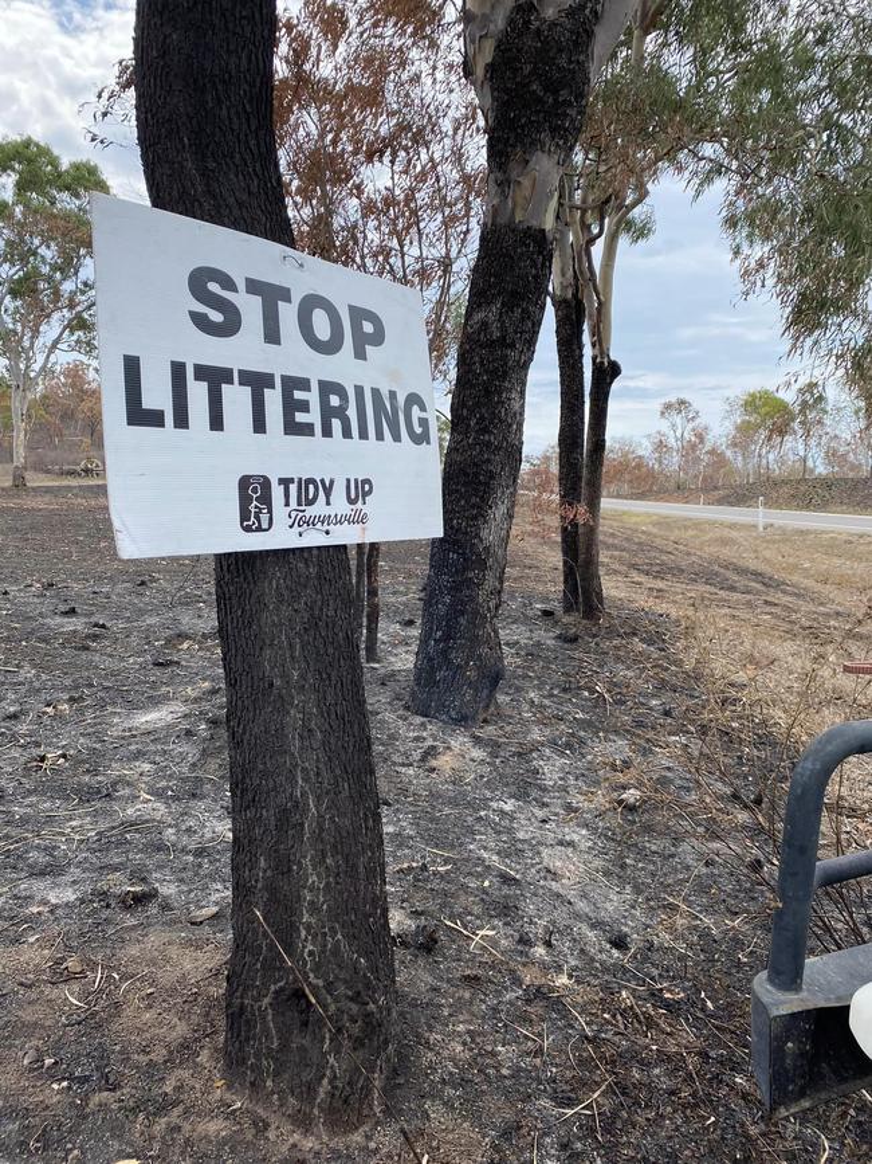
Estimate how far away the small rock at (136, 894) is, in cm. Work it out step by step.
Opposite edges: (118, 898), (157, 891)
Actual size ≈ 11.6 cm
Size in the image = √((157 - 118)² + (898 - 891)²) = 40 px
Focal length ≈ 750 px
Depth = focal length · actual size / size in the image = 750 · 11.6 / 40 = 217.5 cm
